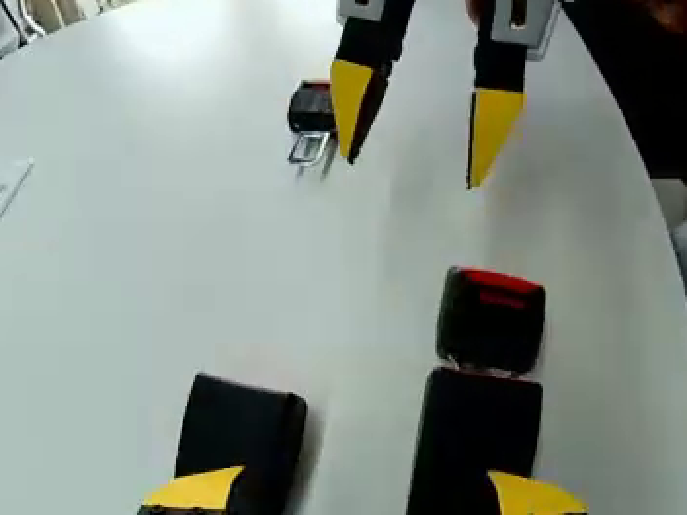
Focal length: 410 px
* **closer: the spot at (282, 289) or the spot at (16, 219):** The spot at (282, 289)
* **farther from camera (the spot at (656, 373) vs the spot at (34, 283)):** The spot at (34, 283)
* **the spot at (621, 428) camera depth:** 15.9cm
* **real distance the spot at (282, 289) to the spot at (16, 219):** 25.6cm
